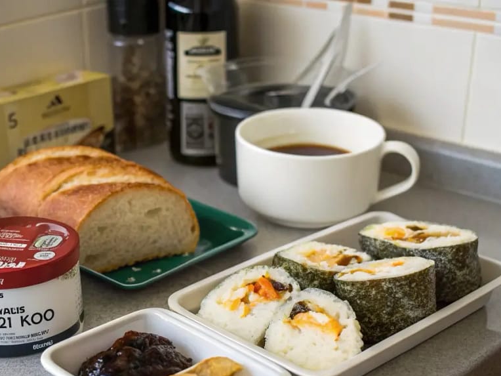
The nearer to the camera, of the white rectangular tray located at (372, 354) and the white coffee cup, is the white rectangular tray.
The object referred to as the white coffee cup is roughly 0.129 metres long.
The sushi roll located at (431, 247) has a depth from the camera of 0.761 metres.
